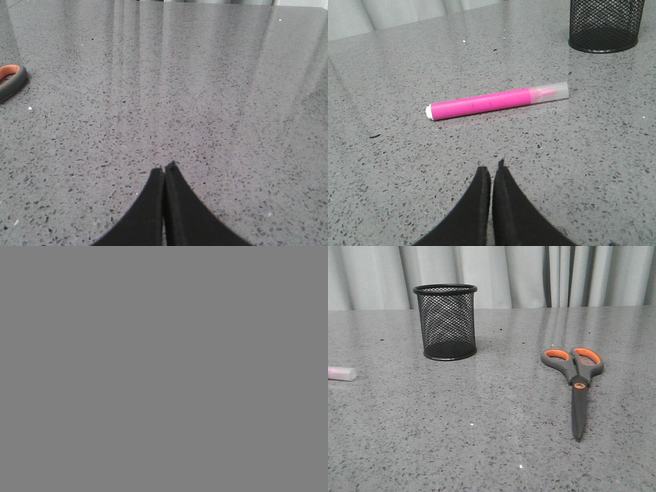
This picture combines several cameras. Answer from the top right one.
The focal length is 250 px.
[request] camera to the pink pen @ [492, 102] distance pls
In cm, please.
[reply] 22.9 centimetres
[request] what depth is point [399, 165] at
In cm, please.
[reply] 19.6 centimetres
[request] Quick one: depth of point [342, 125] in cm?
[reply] 25.5 centimetres
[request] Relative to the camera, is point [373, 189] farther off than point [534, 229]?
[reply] yep
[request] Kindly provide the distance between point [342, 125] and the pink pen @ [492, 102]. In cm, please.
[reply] 15.4 centimetres
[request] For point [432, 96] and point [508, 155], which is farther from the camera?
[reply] point [432, 96]
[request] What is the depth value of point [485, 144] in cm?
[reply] 20.1 centimetres
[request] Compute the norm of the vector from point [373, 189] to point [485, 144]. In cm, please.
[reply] 8.6 centimetres
